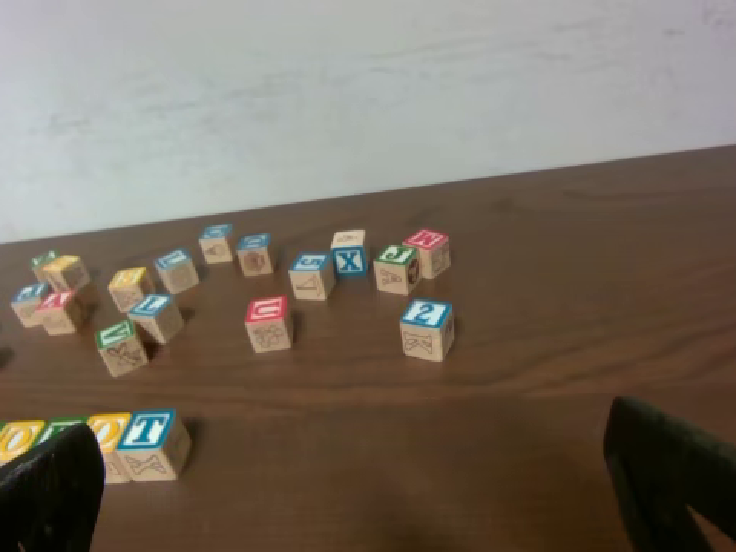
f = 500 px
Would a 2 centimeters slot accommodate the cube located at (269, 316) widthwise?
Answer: No
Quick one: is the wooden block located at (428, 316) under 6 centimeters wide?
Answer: Yes
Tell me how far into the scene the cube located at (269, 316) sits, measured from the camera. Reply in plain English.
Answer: About 37.8 centimeters from the camera.
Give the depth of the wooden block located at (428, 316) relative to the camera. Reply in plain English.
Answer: Around 34.2 centimeters.
